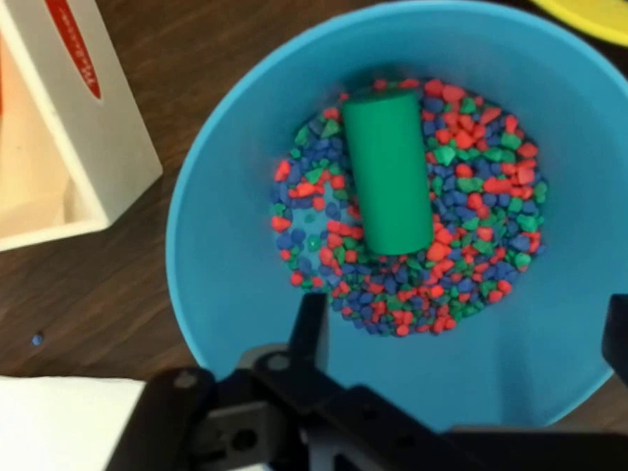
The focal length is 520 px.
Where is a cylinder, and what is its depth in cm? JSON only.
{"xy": [381, 115], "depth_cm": 18.8}
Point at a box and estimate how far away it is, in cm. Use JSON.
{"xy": [31, 177], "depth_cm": 21.8}
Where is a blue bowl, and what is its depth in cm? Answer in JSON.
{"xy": [513, 368], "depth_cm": 22.9}
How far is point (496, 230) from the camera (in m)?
0.230
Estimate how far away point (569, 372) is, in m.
0.211
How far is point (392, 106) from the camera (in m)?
0.187
